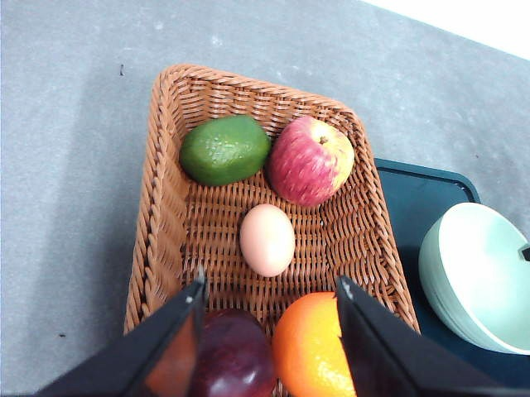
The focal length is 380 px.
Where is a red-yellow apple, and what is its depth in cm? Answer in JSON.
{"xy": [310, 160], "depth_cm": 29.9}
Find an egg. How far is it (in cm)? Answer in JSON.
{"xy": [267, 238], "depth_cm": 28.2}
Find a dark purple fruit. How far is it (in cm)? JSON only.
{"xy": [237, 359], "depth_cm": 20.9}
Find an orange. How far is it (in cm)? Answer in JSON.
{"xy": [315, 352], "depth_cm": 23.1}
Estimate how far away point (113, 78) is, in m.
0.36
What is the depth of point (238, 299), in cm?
28.7
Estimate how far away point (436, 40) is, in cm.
65.9
